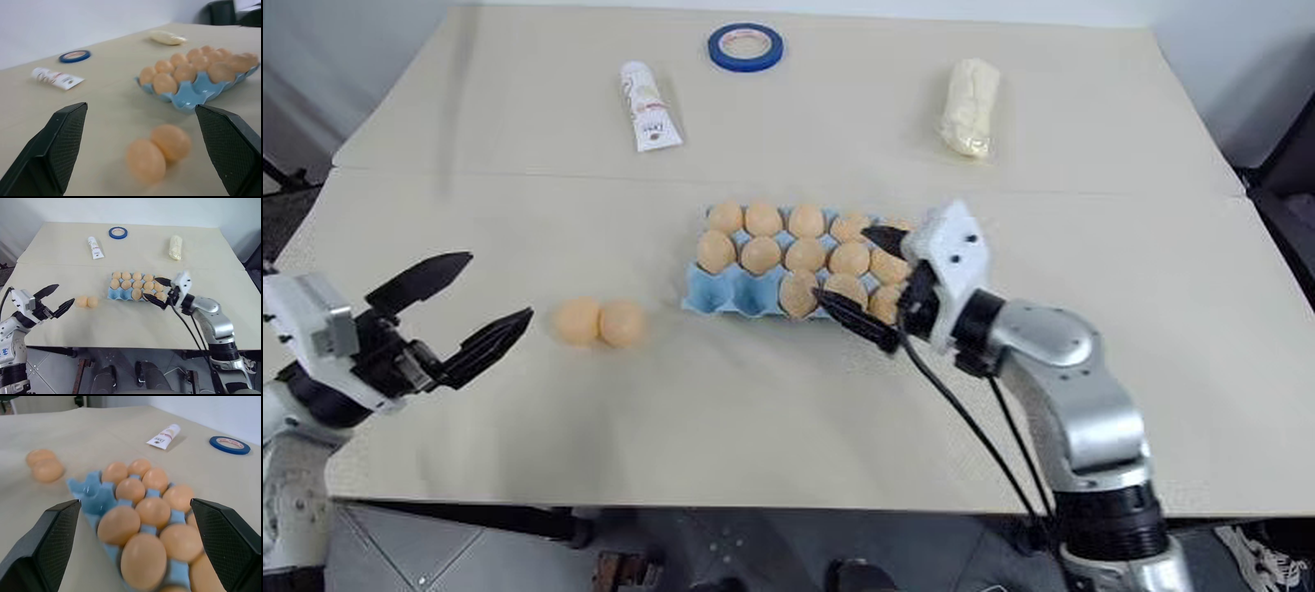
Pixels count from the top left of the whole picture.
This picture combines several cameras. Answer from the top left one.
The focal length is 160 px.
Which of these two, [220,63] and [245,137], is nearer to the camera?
[245,137]

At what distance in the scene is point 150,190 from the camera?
0.16 metres

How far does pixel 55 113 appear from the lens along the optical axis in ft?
0.25

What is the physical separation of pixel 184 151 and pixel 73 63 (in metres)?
0.52

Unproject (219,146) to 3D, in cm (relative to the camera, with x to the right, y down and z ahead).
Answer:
(4.3, 2.3, 7.7)

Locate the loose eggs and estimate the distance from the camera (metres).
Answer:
(147, 161), 0.157 metres

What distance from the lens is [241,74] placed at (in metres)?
0.29

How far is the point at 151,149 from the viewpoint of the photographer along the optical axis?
167 millimetres

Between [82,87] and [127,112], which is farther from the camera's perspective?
[82,87]

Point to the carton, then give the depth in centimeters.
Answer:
(191, 98), 25.9 centimeters

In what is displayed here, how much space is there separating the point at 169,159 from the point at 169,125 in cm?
4.0

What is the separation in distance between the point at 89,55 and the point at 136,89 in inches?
13.50

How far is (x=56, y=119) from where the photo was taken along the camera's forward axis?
7.1cm

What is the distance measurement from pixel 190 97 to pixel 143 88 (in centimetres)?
8.8

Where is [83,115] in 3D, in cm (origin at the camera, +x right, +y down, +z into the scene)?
(-2.8, 1.0, 9.5)

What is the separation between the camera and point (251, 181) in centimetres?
5.8

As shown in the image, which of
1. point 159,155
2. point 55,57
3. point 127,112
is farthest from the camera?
point 55,57

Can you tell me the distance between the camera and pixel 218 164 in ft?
0.25

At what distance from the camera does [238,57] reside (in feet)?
1.00
